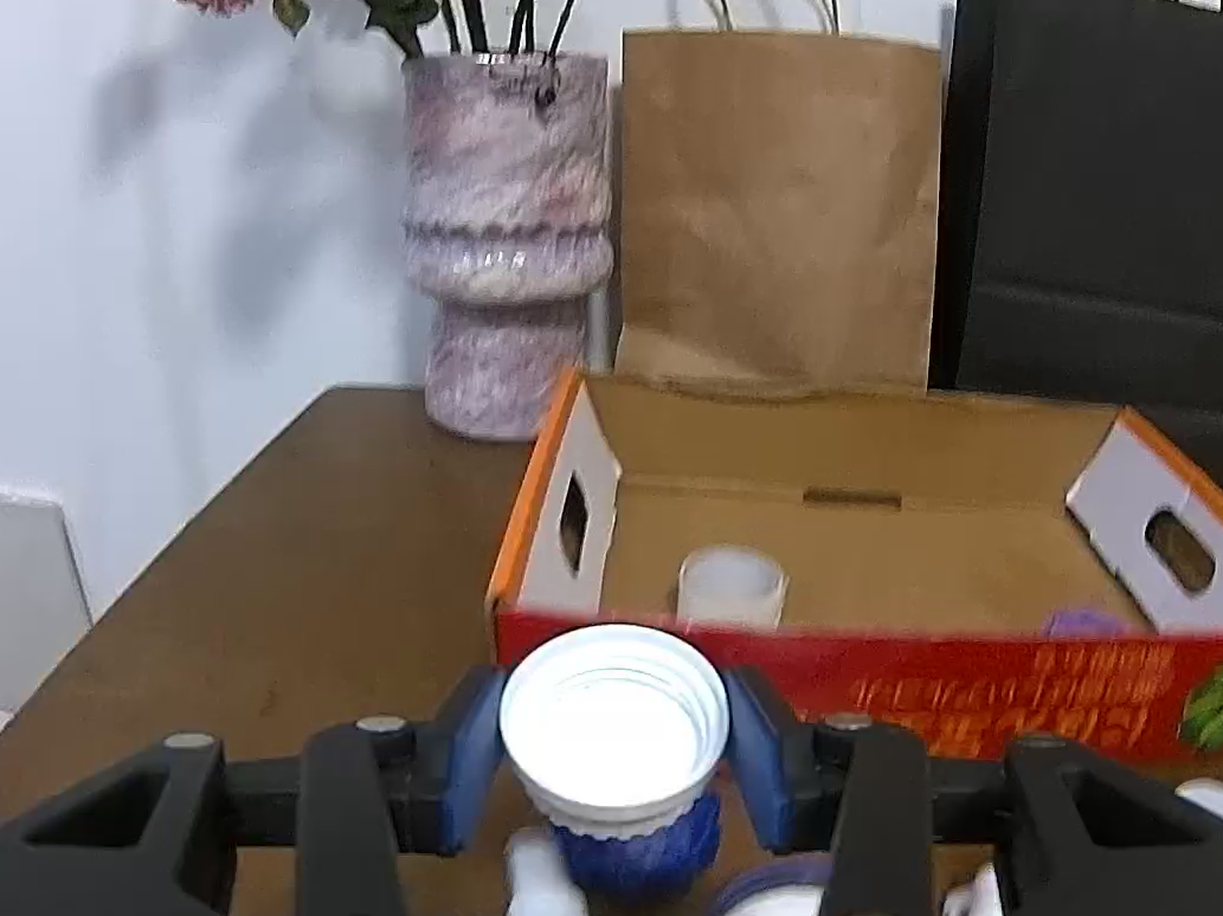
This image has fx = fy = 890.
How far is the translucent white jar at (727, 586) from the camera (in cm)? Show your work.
Real span ≈ 4.8 cm
Endpoints: (676, 582), (786, 591)
Span in pixels = √((786 − 676)² + (591 − 582)²) = 110 px
Distance = focal length × real span ÷ span in pixels = 890 × 4.8 ÷ 110 = 38.8 cm
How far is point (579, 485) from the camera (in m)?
0.416
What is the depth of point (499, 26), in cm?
55.1
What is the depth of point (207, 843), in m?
0.079
